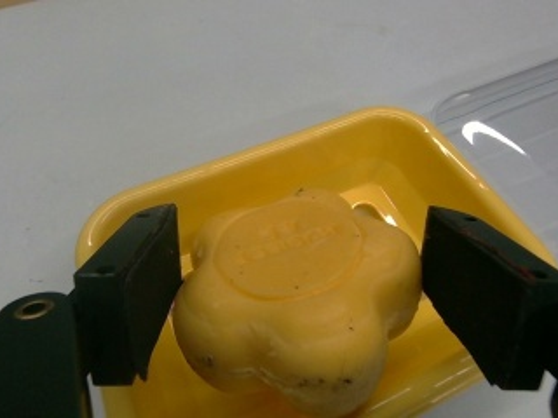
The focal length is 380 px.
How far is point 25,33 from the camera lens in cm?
22.3

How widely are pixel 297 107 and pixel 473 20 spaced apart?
0.135m

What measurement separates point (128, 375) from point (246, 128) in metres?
0.138

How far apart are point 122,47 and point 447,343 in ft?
0.726

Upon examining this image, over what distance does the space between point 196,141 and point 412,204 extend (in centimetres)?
10.1

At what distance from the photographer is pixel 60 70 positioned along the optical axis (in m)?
0.206

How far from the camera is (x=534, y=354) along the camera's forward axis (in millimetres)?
70

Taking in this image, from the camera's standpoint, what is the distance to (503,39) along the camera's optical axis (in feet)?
0.743

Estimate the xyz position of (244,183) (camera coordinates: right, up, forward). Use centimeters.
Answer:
(-1.2, 0.9, 13.4)

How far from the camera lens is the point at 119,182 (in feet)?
0.548

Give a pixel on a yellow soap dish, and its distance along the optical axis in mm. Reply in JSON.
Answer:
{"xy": [382, 145], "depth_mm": 148}

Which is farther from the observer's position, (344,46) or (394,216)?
(344,46)

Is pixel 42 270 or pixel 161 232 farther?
pixel 42 270

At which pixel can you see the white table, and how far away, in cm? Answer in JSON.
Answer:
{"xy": [67, 105], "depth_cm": 19.2}

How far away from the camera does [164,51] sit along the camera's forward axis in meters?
0.216

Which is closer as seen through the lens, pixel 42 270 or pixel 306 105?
pixel 42 270

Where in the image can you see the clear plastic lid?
(555,148)

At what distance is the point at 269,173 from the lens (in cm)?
13.5

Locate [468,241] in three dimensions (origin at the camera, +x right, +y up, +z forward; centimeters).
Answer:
(3.9, -0.7, 8.0)

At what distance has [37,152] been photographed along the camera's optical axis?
175 millimetres
